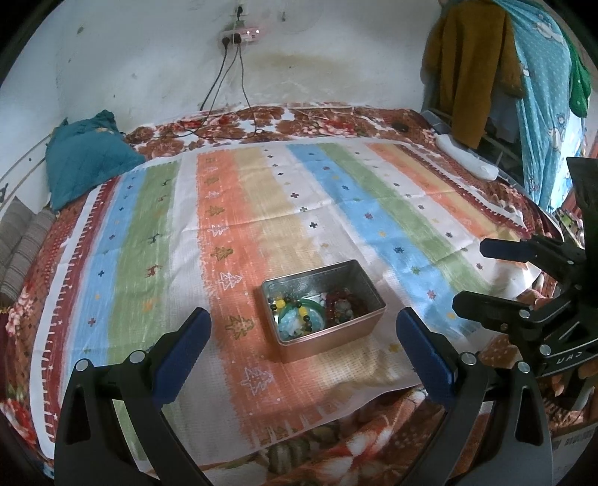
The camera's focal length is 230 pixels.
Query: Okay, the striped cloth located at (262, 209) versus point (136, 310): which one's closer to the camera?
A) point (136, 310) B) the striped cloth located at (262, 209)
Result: A
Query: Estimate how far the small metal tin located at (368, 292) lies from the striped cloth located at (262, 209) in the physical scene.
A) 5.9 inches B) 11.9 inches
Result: B
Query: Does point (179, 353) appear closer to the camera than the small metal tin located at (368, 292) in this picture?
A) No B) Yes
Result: B
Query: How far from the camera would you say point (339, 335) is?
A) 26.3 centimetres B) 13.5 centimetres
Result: A
